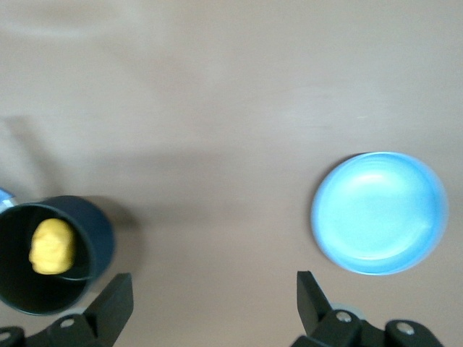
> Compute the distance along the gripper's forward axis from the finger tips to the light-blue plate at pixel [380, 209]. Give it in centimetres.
Something like 28.4 cm.
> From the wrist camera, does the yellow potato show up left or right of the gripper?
Confirmed: left.
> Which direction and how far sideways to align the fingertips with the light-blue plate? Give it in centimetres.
25.2 cm right or so.
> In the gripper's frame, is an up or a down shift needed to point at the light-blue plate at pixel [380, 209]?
It's down.
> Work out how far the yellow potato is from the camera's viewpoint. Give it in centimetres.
Roughly 41.4 cm from the viewpoint.
